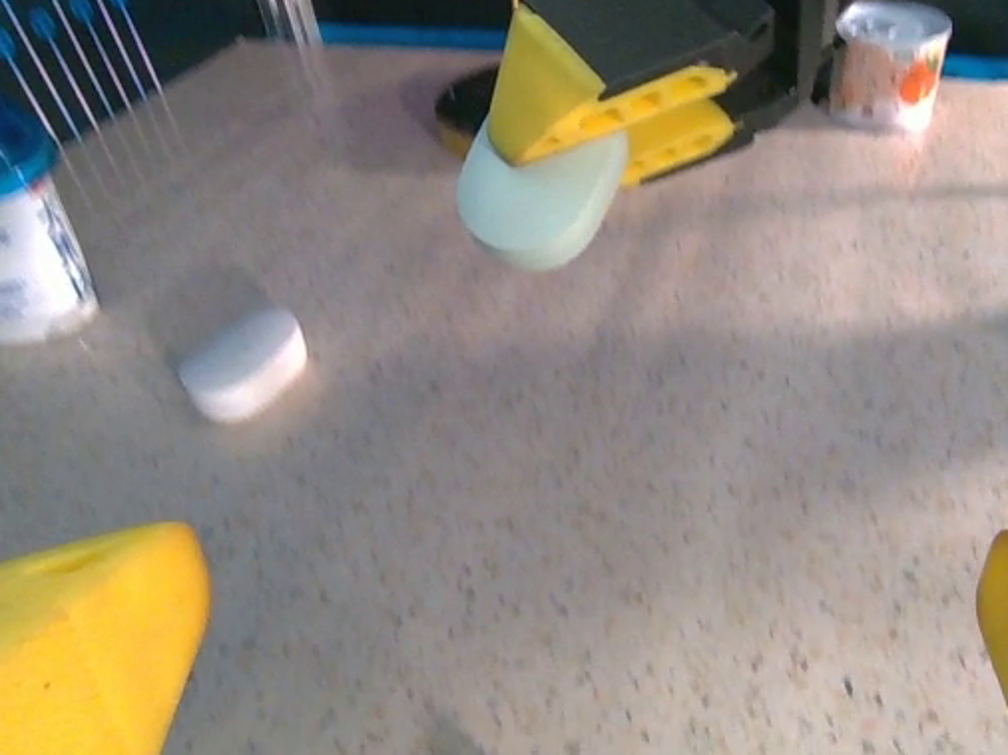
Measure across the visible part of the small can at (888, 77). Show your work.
Actual span: about 9.1 cm
Edge pixels: (884, 128), (896, 1)
Span in pixels = sqrt((896 - 884)^2 + (128 - 1)^2) = 128 px
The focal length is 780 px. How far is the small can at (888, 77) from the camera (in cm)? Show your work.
Depth = focal length * actual span / span in pixels = 780 * 9.1 / 128 = 55.5 cm
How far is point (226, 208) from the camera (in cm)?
51.1
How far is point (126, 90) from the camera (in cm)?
65.4
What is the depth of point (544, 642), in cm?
26.4
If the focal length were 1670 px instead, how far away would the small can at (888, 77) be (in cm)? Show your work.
Depth = focal length * actual span / span in pixels = 1670 * 9.1 / 128 = 118.7 cm
